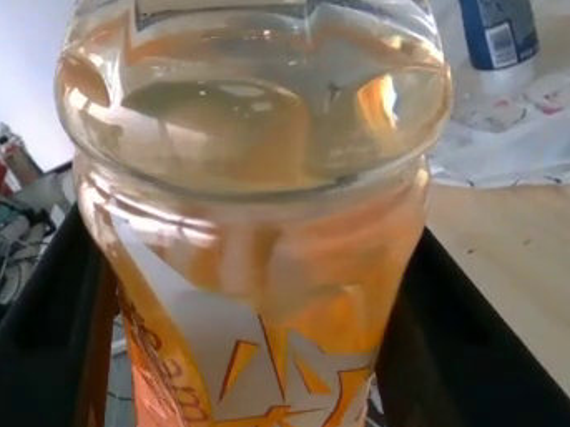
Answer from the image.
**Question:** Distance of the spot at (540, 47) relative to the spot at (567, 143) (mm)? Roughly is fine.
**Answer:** 190 mm

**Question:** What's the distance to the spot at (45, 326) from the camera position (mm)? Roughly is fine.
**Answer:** 80 mm

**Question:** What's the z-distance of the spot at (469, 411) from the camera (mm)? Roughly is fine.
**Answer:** 76 mm

